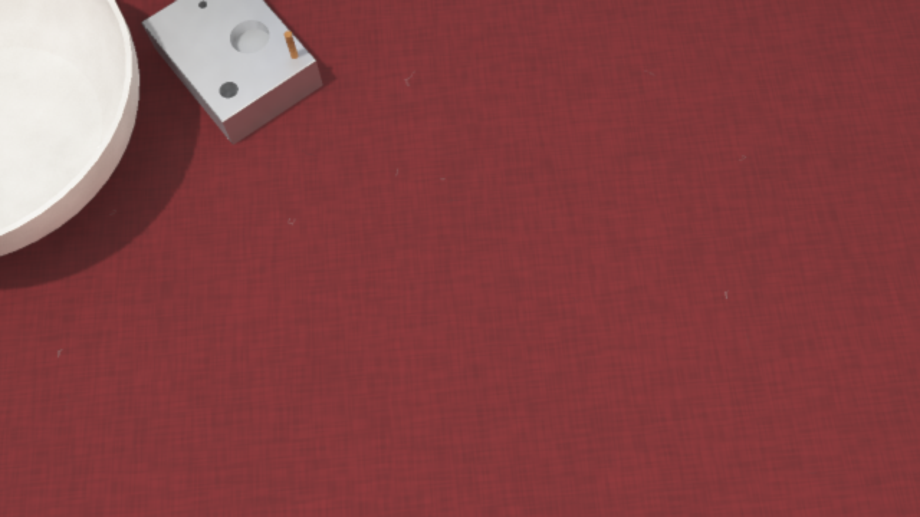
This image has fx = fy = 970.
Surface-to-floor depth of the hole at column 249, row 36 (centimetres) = 0.9
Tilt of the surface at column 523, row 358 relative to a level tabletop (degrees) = 0
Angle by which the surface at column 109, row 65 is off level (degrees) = 46
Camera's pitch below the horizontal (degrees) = 68
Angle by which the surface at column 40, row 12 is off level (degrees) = 47
